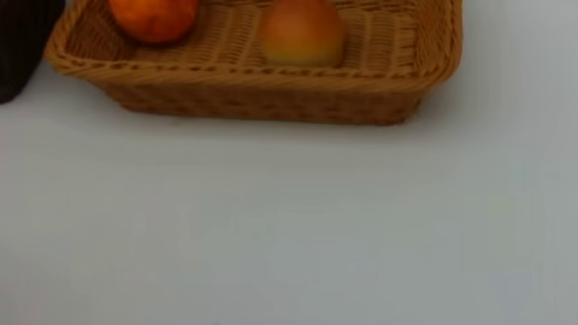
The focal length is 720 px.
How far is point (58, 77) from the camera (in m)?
0.60
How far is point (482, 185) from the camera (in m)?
0.50
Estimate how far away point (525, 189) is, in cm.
49.7
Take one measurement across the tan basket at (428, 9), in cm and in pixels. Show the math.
True span ≈ 29.4 cm
Edges: (59, 21), (461, 32)
Apparent span = √((461 - 59)² + (32 - 21)²) = 402 px
